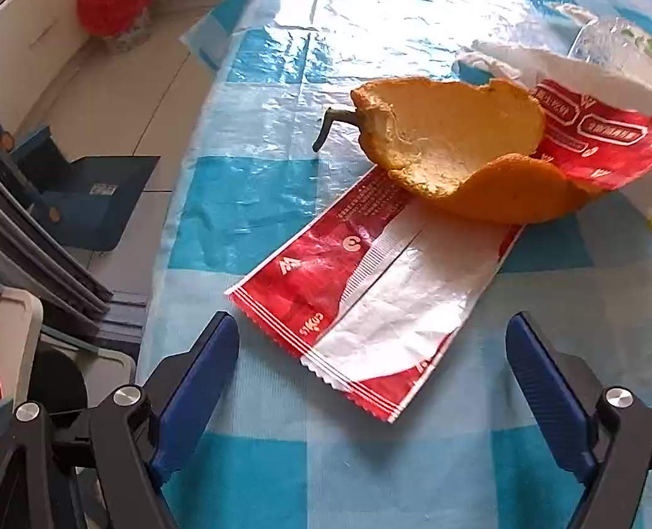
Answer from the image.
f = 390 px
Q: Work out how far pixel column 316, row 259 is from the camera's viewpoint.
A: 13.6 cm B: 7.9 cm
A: A
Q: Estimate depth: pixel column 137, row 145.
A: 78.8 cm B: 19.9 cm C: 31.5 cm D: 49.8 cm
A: A
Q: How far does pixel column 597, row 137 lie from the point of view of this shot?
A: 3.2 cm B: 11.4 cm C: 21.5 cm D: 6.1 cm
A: B
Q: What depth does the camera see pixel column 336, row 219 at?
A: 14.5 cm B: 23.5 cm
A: A
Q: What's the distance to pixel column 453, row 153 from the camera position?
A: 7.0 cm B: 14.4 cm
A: B
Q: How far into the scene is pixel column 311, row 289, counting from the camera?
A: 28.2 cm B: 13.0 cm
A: B
